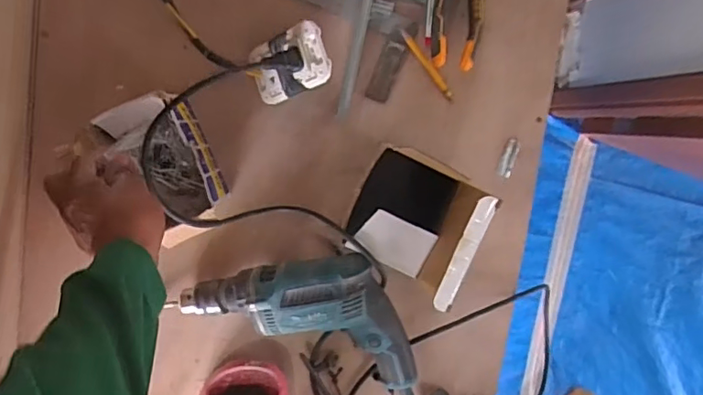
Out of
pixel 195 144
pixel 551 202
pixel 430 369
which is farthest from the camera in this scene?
pixel 551 202

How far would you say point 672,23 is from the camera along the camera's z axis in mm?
893

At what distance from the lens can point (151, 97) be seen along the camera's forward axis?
1.799ft

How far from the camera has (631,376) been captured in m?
1.406

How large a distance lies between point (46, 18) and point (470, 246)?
524 mm

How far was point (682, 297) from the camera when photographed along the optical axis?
53.57 inches

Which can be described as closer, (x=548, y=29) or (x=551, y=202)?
(x=548, y=29)

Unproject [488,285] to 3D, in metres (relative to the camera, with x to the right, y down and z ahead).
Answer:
(0.169, 0.109, 0.678)

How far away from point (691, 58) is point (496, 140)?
17.39 inches

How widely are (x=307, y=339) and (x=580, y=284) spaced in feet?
3.030

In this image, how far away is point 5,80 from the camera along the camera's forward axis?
1.928 ft

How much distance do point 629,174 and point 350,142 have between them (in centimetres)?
97.2

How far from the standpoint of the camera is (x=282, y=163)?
2.105 feet

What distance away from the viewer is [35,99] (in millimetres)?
619

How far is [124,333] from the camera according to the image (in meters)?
0.360

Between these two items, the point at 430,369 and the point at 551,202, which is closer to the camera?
the point at 430,369

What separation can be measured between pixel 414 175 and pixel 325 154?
11.2cm

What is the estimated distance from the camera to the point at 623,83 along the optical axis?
1.029 m

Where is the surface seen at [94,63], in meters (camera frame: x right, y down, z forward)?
(-0.293, -0.153, 0.626)

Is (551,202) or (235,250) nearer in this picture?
(235,250)

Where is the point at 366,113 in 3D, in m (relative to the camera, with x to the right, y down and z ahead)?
(0.017, -0.097, 0.635)

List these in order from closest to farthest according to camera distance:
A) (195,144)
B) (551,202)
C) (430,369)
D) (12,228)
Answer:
(195,144) → (12,228) → (430,369) → (551,202)

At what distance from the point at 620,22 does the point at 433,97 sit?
59.8cm
